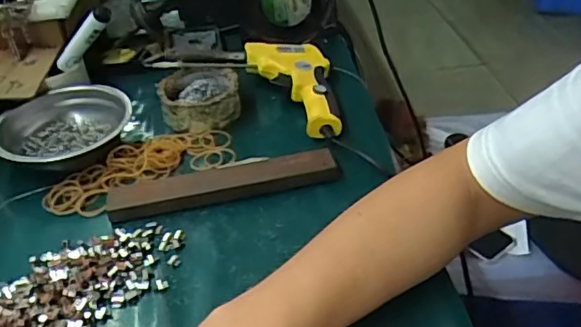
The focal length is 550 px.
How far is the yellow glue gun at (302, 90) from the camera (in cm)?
56.3
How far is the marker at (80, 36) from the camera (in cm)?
57.2
